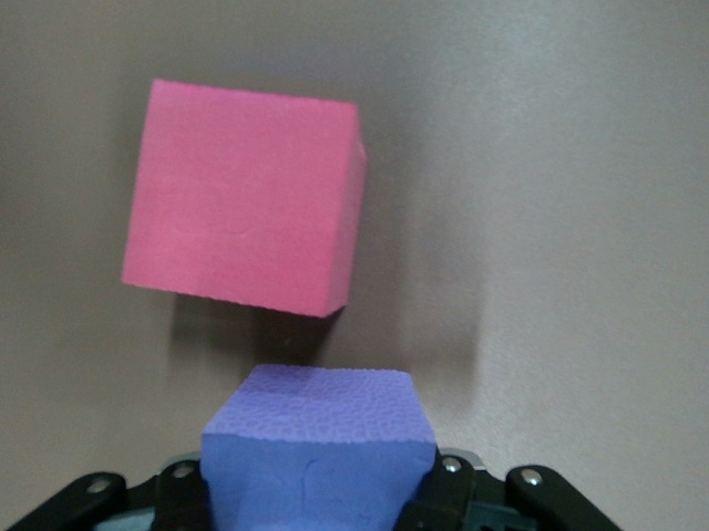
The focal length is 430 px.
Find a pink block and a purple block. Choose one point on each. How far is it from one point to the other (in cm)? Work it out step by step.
Pink block: pixel (249, 187), depth ≈ 11.5 cm
Purple block: pixel (311, 448), depth ≈ 10.5 cm
Difference in the image plane ≈ 6.8 cm
Depth difference = 11.5 − 10.5 = 1.0 cm
Straight-line distance = √(difference in the image plane² + depth difference²) = √(6.8² + 1.0²) = 6.9 cm
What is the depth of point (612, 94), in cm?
16.6
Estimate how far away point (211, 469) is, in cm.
10.6
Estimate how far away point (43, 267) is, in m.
0.184
